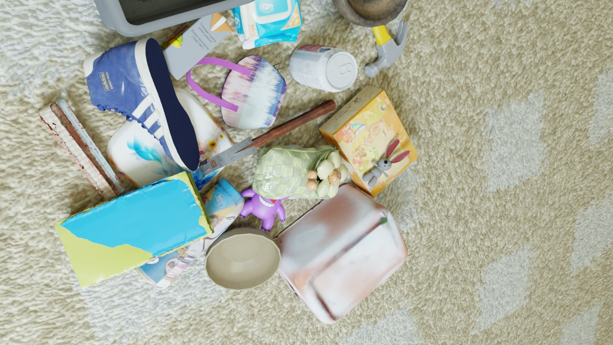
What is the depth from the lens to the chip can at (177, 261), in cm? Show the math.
Edges: (236, 190), (149, 283)
Physical size parallel to the image plane ≈ 24.0 cm
Apparent size = √((236 - 149)² + (283 - 190)²) = 127 px
Focal length ≈ 440 px
Depth = focal length · physical size / apparent size = 440 · 24.0 / 127 = 83.1 cm
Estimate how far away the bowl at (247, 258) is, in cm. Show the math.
Edges: (206, 258), (281, 258)
Physical size parallel to the image plane ≈ 15.1 cm
Apparent size = 281 - 206 = 75 px
Depth = focal length · physical size / apparent size = 440 · 15.1 / 75 = 88.6 cm
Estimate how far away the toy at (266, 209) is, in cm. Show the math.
Edges: (242, 208), (285, 218)
Physical size parallel to the image plane ≈ 8.9 cm
Apparent size = √((285 - 242)² + (218 - 208)²) = 44 px
Depth = focal length · physical size / apparent size = 440 · 8.9 / 44 = 89.0 cm
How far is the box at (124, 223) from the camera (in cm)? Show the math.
Edges: (68, 256), (202, 202)
Physical size parallel to the image plane ≈ 24.2 cm
Apparent size = √((202 - 68)² + (256 - 202)²) = 144 px
Depth = focal length · physical size / apparent size = 440 · 24.2 / 144 = 73.9 cm
